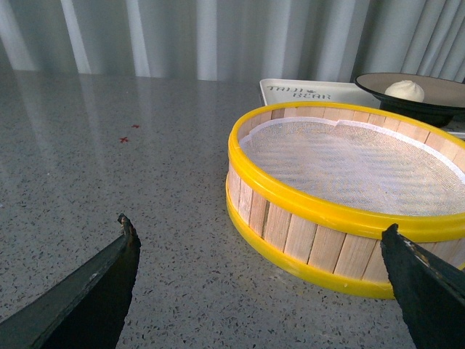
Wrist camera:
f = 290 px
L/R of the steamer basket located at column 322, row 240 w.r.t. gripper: right
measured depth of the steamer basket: 18.8cm
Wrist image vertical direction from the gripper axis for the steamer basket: down
